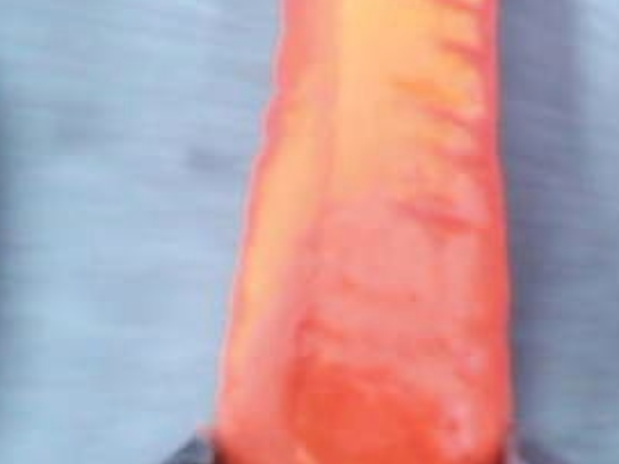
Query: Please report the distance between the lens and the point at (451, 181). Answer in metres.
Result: 0.129
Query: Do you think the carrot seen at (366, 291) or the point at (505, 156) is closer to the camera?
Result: carrot seen at (366, 291)
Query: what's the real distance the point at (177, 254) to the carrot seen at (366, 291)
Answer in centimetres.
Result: 6.4
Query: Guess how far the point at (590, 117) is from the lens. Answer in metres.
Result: 0.163
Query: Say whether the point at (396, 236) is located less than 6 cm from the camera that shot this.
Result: no
